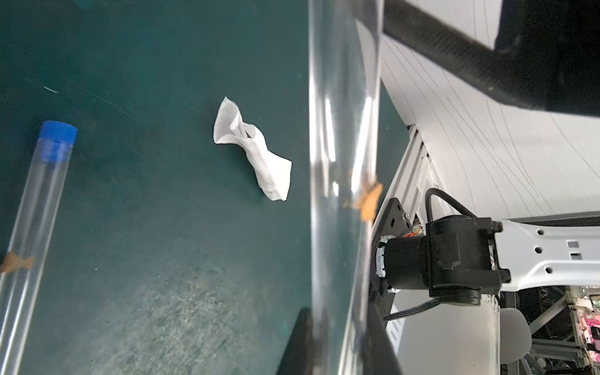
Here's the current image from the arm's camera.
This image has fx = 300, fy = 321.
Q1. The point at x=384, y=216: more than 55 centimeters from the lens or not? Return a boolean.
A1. false

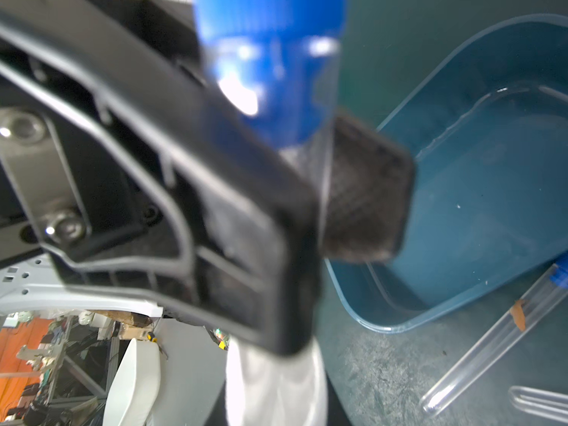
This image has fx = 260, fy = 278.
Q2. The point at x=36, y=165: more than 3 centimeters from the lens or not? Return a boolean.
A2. true

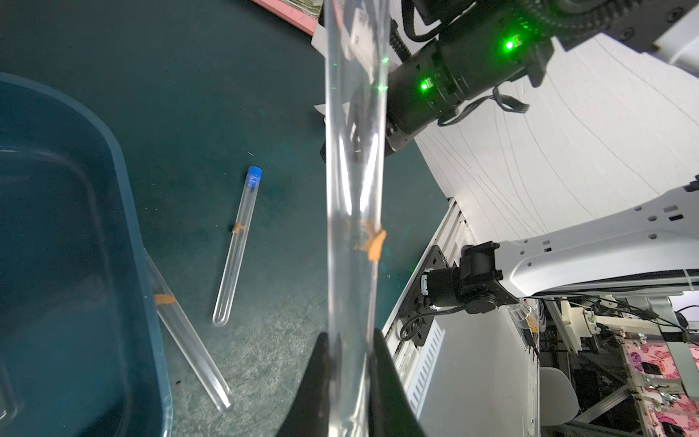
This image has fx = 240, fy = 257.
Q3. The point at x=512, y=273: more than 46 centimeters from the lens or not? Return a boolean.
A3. false

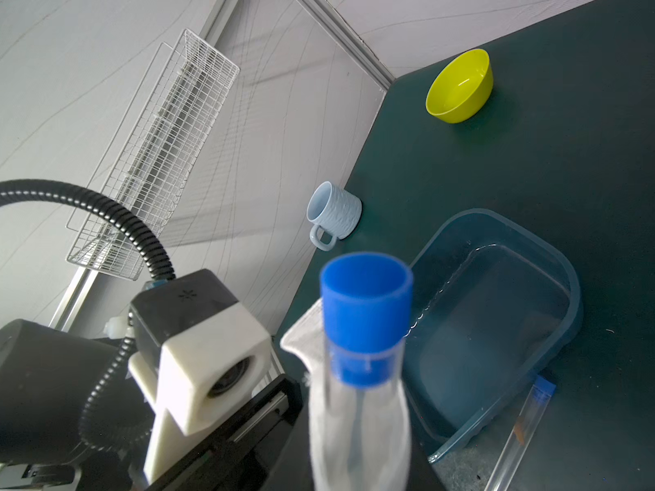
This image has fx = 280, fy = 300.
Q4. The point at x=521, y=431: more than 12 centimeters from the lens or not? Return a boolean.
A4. true

